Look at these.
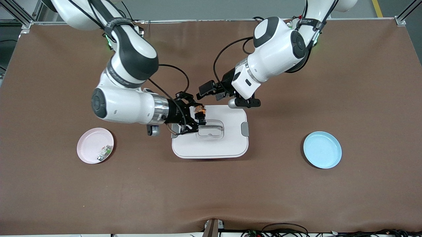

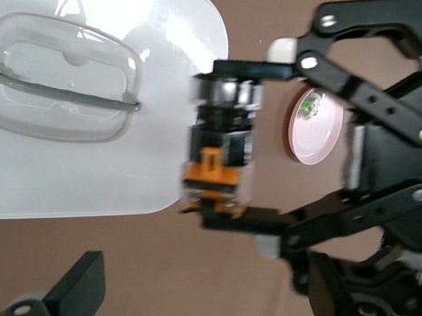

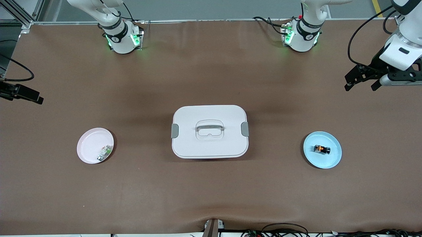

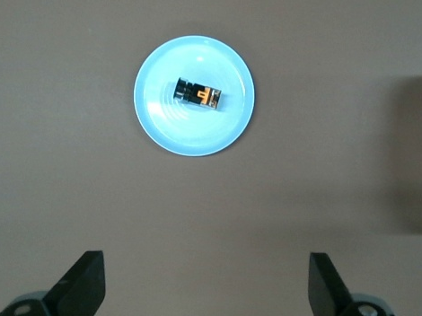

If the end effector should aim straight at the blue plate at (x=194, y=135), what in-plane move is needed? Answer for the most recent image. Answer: Left by 4.4 cm; up by 3.5 cm
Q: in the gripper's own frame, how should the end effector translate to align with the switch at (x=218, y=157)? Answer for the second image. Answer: Right by 0.6 cm; up by 5.6 cm
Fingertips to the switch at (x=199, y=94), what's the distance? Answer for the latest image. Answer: 37.8 cm
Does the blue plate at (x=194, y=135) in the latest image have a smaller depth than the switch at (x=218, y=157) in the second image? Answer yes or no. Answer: No
